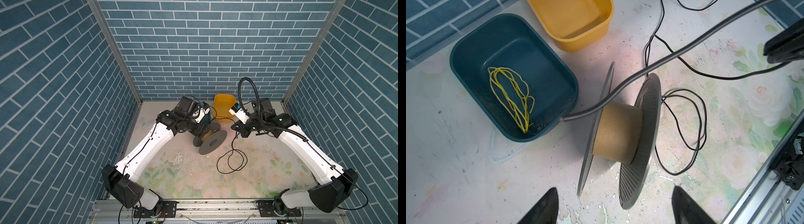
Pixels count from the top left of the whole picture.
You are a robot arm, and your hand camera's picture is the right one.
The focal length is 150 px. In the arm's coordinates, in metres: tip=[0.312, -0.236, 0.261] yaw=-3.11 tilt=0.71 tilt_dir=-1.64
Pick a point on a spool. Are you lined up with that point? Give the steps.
Spool: at (617, 131)
Where the gripper would land, going straight down: (603, 159)
Gap right in the picture ≈ 0.015 m
Gap up in the picture ≈ 0.044 m
Picture right, in the arm's axes = (cos(yaw), sin(yaw)) = (cos(-3.11), sin(-3.11)) = (-1.000, -0.032)
Picture up, in the arm's axes = (-sin(yaw), cos(yaw)) = (0.032, -1.000)
Move = gap right · picture right + gap up · picture up = 0.015 · (-1.000, -0.032) + 0.044 · (0.032, -1.000) = (-0.014, -0.044) m
New position = tip + move = (0.312, -0.236) + (-0.014, -0.044) = (0.298, -0.280) m
Length of the move = √((-0.014)² + (-0.044)²) = 0.046 m
Lined up (within 0.02 m)? 0.046 ≥ 0.02, so no
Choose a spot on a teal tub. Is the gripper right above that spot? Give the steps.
Teal tub: at (454, 57)
Where the gripper would land, going straight down: (603, 159)
Gap right in the picture ≈ -0.293 m
Gap up in the picture ≈ 0.187 m
Picture right, in the arm's axes = (cos(yaw), sin(yaw)) = (cos(-3.11), sin(-3.11)) = (-1.000, -0.032)
Picture up, in the arm's axes = (-sin(yaw), cos(yaw)) = (0.032, -1.000)
Move = gap right · picture right + gap up · picture up = -0.293 · (-1.000, -0.032) + 0.187 · (0.032, -1.000) = (0.299, -0.178) m
New position = tip + move = (0.312, -0.236) + (0.299, -0.178) = (0.611, -0.414) m
Length of the move = √(0.299² + (-0.178)²) = 0.348 m
Lined up (within 0.02 m)? 0.348 ≥ 0.02, so no
